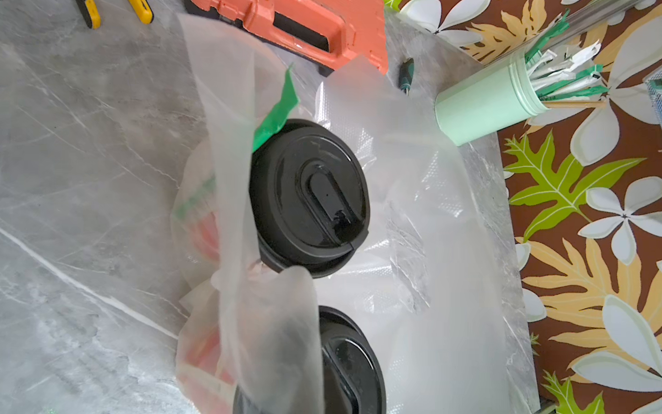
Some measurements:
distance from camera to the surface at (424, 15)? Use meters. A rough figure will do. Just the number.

0.64

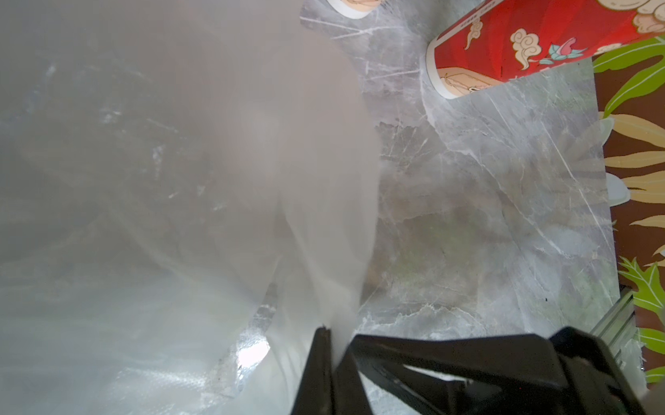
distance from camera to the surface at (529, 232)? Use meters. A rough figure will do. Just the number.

0.35

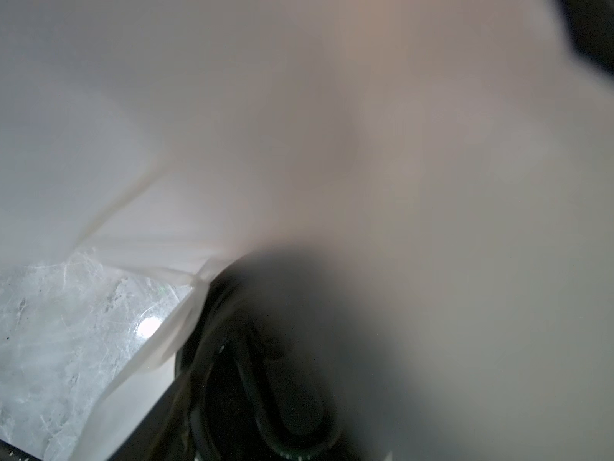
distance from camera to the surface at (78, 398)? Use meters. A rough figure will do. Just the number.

0.23

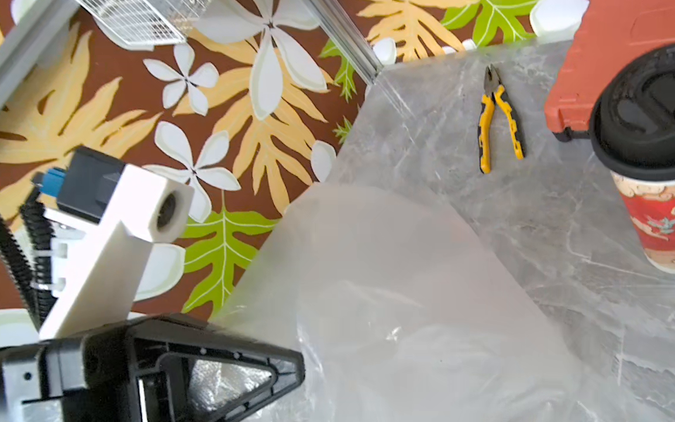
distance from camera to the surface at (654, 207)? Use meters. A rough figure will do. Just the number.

0.23

